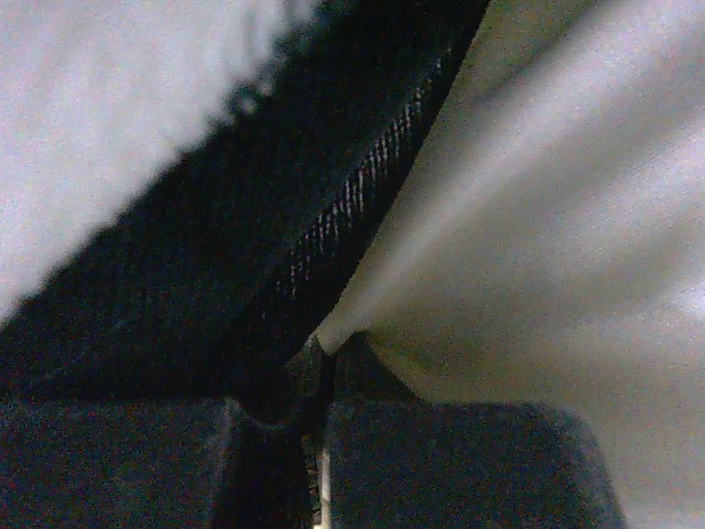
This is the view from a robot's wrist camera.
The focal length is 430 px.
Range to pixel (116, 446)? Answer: 3.1 centimetres
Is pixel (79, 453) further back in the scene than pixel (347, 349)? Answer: no
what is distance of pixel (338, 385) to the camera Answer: 8.5 centimetres
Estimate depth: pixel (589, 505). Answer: 2.9 centimetres
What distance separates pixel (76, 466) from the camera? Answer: 3.1 centimetres
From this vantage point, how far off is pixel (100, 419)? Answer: 3.3 centimetres
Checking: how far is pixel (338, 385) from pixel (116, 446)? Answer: 5.6 centimetres
